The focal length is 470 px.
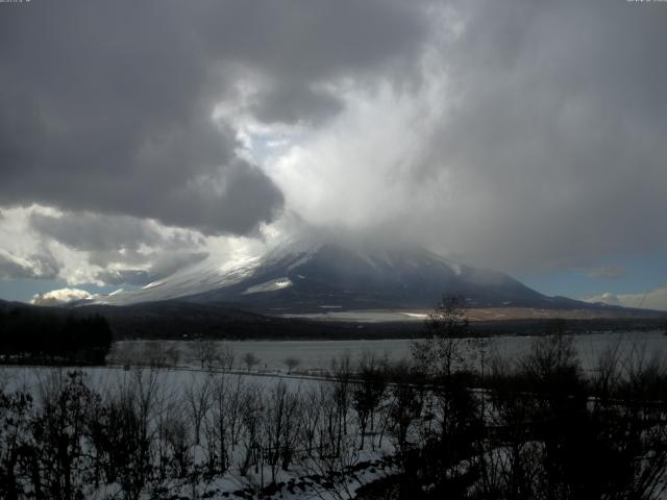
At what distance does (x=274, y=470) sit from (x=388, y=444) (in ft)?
36.5

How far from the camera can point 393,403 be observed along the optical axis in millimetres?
35750

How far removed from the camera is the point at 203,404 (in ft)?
101

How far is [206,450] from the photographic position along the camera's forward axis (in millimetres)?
28203

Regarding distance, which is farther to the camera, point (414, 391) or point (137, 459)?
point (414, 391)

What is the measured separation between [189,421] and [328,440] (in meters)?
9.57

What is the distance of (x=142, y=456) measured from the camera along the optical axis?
17.1 metres

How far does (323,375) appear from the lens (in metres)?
62.8

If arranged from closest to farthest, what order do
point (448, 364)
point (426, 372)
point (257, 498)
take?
point (257, 498) → point (448, 364) → point (426, 372)

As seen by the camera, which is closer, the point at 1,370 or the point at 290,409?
the point at 290,409

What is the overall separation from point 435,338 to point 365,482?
48.4 ft

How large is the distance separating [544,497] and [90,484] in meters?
19.0

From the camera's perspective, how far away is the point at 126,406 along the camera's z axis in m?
20.6

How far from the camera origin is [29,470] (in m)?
12.8

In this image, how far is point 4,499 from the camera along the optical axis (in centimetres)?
1176

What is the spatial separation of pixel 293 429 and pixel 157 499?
11.6 meters

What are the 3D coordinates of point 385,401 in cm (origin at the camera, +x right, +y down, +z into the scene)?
(505, 1483, 4569)

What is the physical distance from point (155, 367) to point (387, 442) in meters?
43.4

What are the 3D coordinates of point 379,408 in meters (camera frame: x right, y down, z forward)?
(3.76, 12.89, 37.88)

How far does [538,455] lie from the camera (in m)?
6.90

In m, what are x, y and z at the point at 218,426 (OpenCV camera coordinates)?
(-7.23, 11.10, 29.34)

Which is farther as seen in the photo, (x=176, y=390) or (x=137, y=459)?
(x=176, y=390)

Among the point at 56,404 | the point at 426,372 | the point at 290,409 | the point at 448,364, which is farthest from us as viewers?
the point at 426,372
